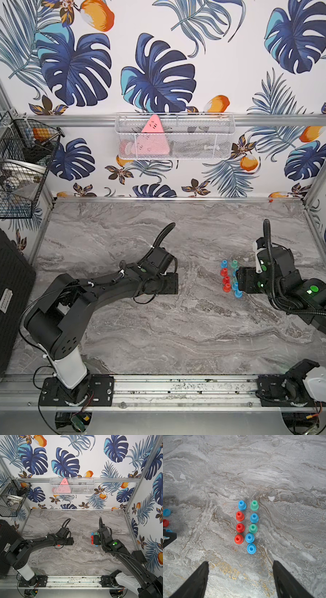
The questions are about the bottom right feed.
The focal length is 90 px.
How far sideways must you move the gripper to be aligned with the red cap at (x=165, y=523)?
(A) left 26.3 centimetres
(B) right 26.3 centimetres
A
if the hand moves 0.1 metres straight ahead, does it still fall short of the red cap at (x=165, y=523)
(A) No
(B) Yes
B
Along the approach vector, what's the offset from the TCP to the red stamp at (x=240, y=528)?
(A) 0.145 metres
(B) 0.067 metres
A
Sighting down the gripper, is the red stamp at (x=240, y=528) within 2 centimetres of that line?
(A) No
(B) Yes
A
